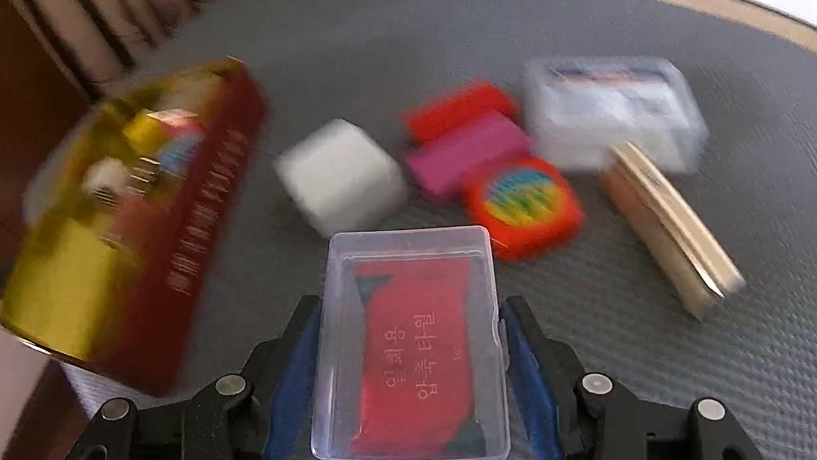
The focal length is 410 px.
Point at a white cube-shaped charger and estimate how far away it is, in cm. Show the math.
Location: (342, 174)
Opposite edges: (300, 211), (384, 150)
Apparent size = √((384 − 300)² + (211 − 150)²) = 104 px
Actual size ≈ 5.1 cm
Distance = focal length × actual size ÷ apparent size = 410 × 5.1 ÷ 104 = 20.1 cm
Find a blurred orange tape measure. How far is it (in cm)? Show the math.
Location: (520, 205)
Opposite edges: (499, 171), (551, 249)
Apparent size = √((551 − 499)² + (249 − 171)²) = 94 px
Actual size ≈ 4.3 cm
Distance = focal length × actual size ÷ apparent size = 410 × 4.3 ÷ 94 = 18.8 cm
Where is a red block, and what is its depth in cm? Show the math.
Location: (454, 108)
Opposite edges: (407, 127), (510, 96)
Apparent size = √((510 − 407)² + (127 − 96)²) = 108 px
Actual size ≈ 6.3 cm
Distance = focal length × actual size ÷ apparent size = 410 × 6.3 ÷ 108 = 23.9 cm
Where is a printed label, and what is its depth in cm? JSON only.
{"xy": [614, 108], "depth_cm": 17.8}
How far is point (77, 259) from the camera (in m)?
0.259
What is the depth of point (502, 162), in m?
0.197
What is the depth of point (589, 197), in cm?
19.0
